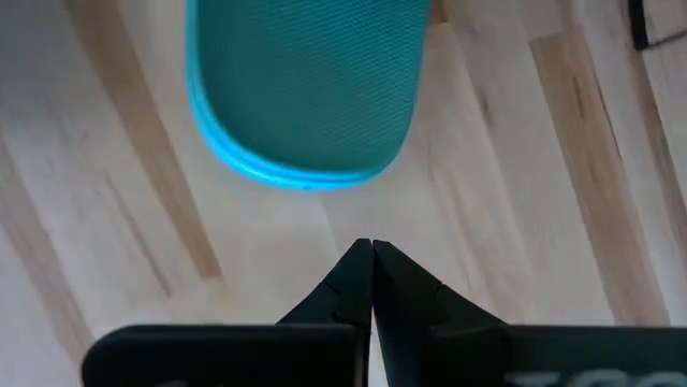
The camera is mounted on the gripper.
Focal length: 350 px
How much farther than the point at (48, 197) is the point at (551, 272) from the camera? Answer: approx. 7 centimetres
Can you tell me whether the point at (541, 200) or the point at (217, 22) is closer to the camera? Answer: the point at (217, 22)
How far off is the point at (592, 94) from whoever took this picture? Answer: approx. 19 centimetres
Is it the point at (672, 224) or the point at (400, 348) that's closer to the camera? Answer: the point at (400, 348)
